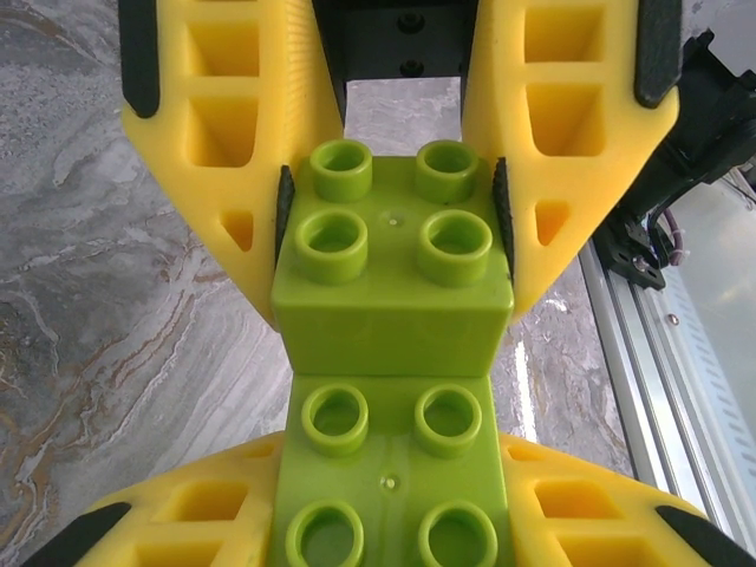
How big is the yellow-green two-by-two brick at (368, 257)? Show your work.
Real span ≈ 3.1 cm
Edges: (280, 256), (506, 259)
Apparent span = √((506 − 280)² + (259 − 256)²) = 226 px
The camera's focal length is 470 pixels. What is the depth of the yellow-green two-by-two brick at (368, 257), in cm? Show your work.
Depth = focal length × real span ÷ apparent span = 470 × 3.1 ÷ 226 = 6.4 cm
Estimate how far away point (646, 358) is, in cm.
32.5
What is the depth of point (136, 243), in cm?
17.3
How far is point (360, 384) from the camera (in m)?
0.07
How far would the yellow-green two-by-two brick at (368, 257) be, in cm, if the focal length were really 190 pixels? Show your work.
Depth = focal length × real span ÷ apparent span = 190 × 3.1 ÷ 226 = 2.6 cm
